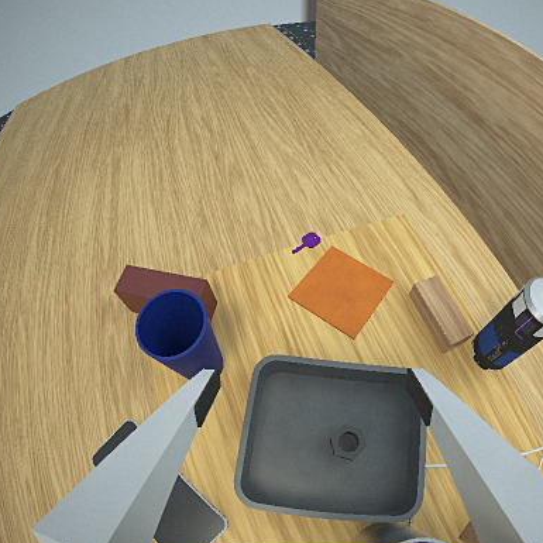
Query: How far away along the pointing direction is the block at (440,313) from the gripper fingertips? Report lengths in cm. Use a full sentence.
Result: The forward offset of the block at (440,313) from the gripper's fingertips along the gripper's pointing direction is 20.1cm.
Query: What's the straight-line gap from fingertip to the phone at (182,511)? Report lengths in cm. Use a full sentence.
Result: From the end effector fingertips to the phone at (182,511) it is 24.4cm.
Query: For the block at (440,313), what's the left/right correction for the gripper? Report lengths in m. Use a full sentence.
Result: In the left-right direction, the block at (440,313) is displaced from the claw by 0.145m to the right.
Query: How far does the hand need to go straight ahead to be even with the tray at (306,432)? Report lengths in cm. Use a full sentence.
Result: The axial distance from the jaws to the tray at (306,432) is 13.3cm.
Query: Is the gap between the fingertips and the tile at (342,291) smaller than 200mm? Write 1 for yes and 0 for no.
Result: 0
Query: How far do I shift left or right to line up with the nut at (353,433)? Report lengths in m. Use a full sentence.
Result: Compared with the fingertips, the nut at (353,433) sits off to the side by 0.039m to the right.
